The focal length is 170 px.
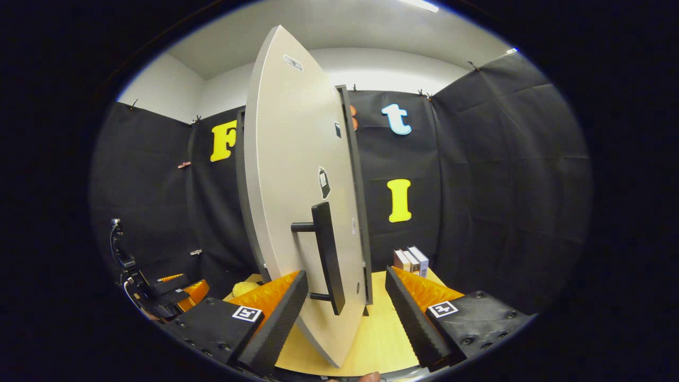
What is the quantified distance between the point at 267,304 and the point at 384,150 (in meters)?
1.191

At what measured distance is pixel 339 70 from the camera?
3.308ft

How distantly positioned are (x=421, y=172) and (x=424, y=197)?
212mm

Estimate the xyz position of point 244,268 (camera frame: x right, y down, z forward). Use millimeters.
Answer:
(-619, 536, 870)

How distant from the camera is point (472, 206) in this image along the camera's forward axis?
2.811 feet

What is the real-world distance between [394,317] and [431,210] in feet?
3.014

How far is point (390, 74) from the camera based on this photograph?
1085mm

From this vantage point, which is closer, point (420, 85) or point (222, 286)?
point (222, 286)

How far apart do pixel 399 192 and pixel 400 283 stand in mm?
1113

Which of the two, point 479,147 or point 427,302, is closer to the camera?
point 427,302

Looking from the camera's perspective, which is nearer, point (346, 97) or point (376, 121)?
point (346, 97)

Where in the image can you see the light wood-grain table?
(379, 339)

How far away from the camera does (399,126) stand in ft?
3.662

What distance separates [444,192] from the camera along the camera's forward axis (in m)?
1.110

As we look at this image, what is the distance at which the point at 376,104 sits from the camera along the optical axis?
3.585 feet

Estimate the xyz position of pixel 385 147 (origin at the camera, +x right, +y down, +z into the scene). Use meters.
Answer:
(0.315, -0.379, 1.130)

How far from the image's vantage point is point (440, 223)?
1.160 m

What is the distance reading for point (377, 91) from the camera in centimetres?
107.8
